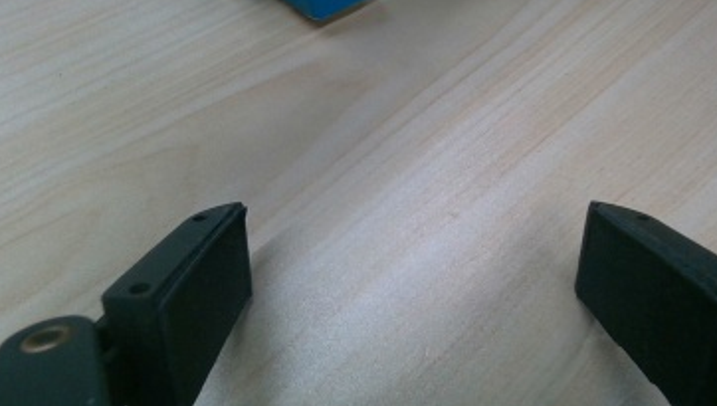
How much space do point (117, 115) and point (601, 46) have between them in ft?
0.518

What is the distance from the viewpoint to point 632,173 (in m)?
0.118

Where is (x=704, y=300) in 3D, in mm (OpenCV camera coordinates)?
(49, 14, 59)

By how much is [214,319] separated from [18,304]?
2.50 inches

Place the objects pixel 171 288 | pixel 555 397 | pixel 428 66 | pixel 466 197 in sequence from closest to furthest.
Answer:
pixel 171 288
pixel 555 397
pixel 466 197
pixel 428 66

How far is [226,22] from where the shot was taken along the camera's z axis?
15.0 centimetres

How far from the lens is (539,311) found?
0.101m

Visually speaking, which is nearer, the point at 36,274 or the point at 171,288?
the point at 171,288

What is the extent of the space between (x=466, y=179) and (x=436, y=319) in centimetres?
4.0

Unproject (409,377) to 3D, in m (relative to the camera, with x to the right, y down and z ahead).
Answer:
(0.011, 0.039, 0.095)

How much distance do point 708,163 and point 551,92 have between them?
1.90 inches

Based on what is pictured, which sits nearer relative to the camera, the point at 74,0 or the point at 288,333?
the point at 288,333

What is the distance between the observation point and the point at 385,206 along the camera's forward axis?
0.115 metres

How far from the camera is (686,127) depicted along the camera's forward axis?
125mm

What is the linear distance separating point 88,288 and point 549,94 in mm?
140

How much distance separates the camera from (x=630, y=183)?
0.117 m

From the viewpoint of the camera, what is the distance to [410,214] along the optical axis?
0.373 ft

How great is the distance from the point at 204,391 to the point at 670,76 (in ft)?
0.537

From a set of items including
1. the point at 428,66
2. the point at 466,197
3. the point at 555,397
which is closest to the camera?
the point at 555,397

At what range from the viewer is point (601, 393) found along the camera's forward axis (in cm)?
9.2

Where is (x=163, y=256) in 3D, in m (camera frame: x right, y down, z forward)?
(-0.031, 0.009, 0.070)

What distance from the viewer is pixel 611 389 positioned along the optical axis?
0.303 feet

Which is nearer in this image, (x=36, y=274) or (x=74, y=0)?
(x=36, y=274)
